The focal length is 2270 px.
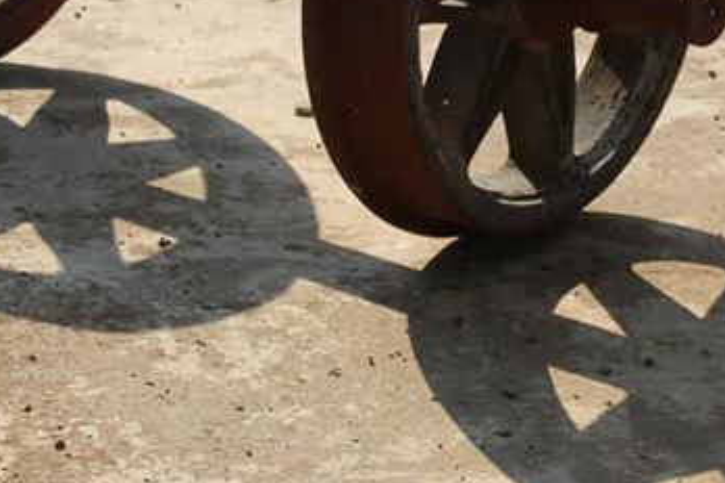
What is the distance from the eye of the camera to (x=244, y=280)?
15.1 ft

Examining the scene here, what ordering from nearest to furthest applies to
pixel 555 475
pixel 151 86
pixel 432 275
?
pixel 555 475 < pixel 432 275 < pixel 151 86

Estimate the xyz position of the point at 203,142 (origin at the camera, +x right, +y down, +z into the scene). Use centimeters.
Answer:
(-37, -23, 530)

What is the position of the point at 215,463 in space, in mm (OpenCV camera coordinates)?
(-249, 376, 3897)

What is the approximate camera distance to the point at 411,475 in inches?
152

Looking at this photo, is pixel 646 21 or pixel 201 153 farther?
pixel 201 153

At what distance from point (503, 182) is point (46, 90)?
1.41m

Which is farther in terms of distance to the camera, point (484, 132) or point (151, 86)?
point (151, 86)

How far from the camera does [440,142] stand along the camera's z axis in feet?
14.1

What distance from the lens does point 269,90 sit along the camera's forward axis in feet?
18.4

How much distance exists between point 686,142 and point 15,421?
1944mm

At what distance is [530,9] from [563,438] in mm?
909

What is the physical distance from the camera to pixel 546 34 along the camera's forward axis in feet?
14.6

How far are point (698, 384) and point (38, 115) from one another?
1954 millimetres

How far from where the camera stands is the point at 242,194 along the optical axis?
5029 mm

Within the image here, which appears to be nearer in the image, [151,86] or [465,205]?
[465,205]

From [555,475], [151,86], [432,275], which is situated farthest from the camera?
[151,86]

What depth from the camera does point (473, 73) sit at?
4.45m

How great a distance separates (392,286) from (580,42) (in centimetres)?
160

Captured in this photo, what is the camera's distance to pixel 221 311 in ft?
14.6

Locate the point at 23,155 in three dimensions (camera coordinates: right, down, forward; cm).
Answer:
(-77, -20, 522)

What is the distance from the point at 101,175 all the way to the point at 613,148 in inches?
46.1

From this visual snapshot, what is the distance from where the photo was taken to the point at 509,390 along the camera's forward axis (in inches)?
164
